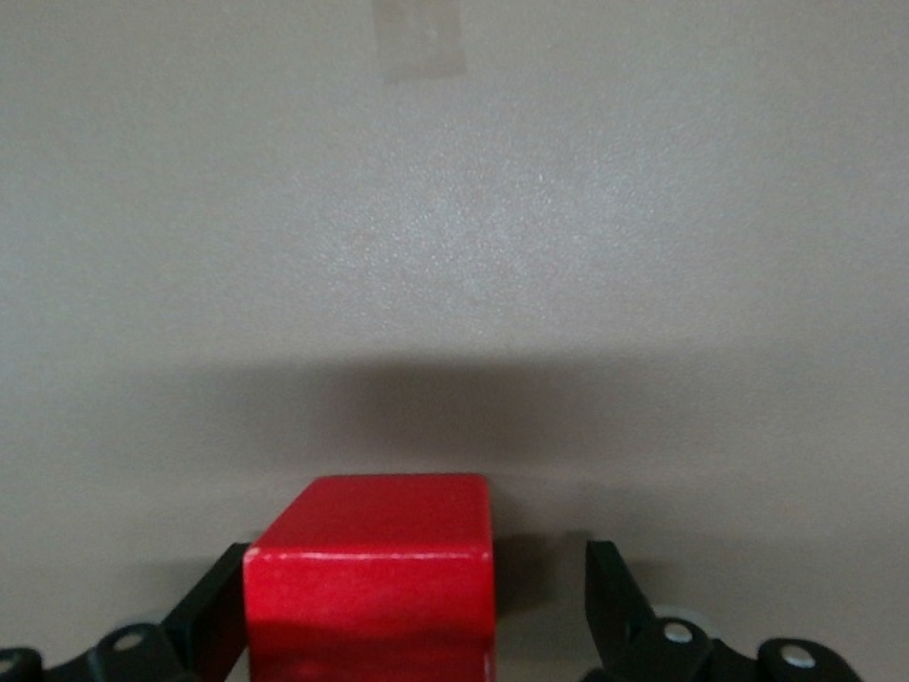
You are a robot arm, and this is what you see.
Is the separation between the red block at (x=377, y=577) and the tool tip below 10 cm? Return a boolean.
true

